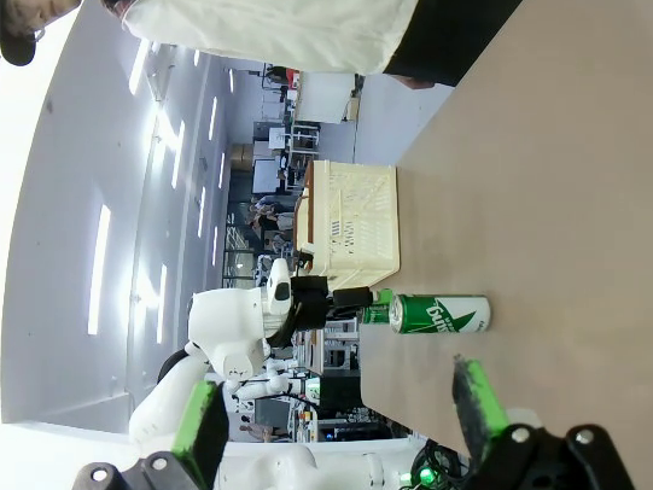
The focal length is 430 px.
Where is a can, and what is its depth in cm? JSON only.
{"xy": [437, 314], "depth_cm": 55.6}
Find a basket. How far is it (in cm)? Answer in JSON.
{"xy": [350, 221], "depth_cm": 95.2}
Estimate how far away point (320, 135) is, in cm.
480.7
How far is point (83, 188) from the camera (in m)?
2.594
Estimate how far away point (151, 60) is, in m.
3.510
